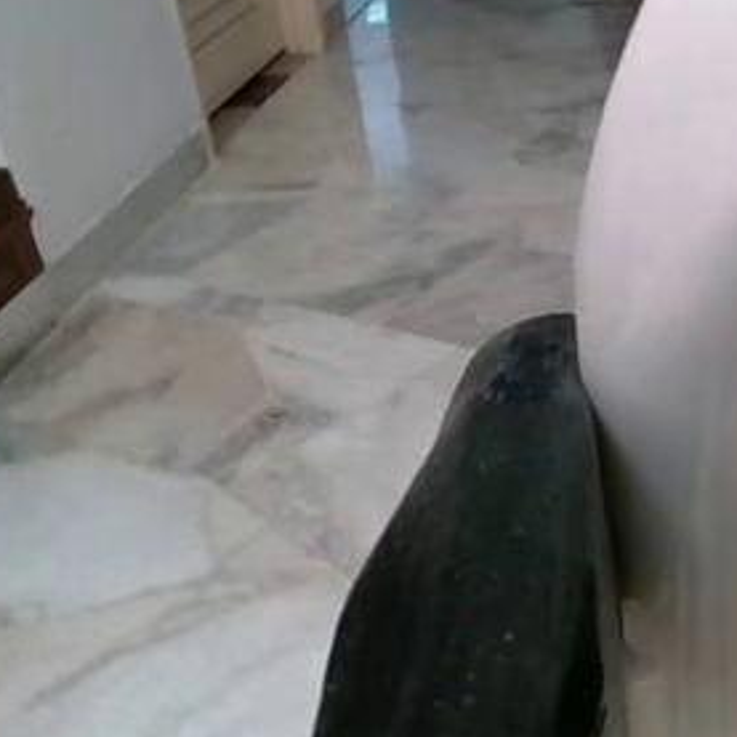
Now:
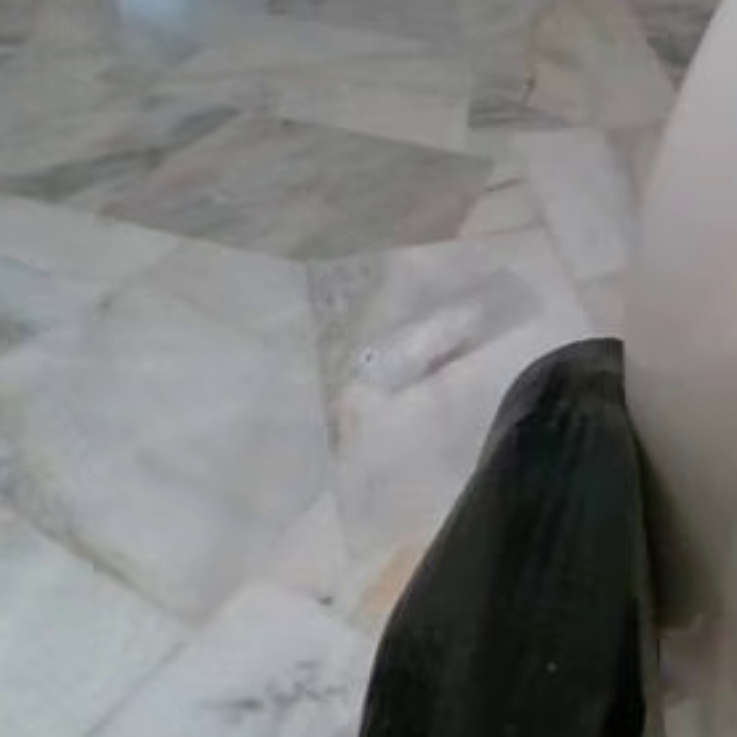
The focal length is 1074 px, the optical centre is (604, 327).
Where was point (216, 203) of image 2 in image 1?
[481, 318]
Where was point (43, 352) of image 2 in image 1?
[346, 434]
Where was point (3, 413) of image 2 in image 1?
[317, 481]
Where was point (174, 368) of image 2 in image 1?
hidden
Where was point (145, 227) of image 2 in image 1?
[423, 336]
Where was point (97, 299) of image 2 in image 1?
[387, 393]
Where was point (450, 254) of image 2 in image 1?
hidden
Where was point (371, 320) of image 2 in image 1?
hidden
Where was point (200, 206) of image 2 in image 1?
[468, 320]
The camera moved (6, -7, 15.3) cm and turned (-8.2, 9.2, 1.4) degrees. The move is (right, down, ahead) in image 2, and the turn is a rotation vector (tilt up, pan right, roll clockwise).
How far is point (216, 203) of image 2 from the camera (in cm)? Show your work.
In image 1: (481, 318)
Lens distortion: small
With the camera's turn undone = (481, 318) rotated by (8.2, -9.2, -1.4) degrees = (297, 165)
Parallax in x = 297 - 216 = 81 px
Pixels from centre = 297 - 604 = -307 px
Depth = (focal length · move right - pixels from centre · move ahead) / parallax = (1074 · 6 - (-307) · 15.3) / 81 = (6444 - (-4697.1)) / 81 = 11141.1 / 81 = 137.5 cm
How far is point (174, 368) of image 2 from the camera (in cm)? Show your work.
In image 1: hidden, so can't triangulate
Depth ≈ 111.6 cm
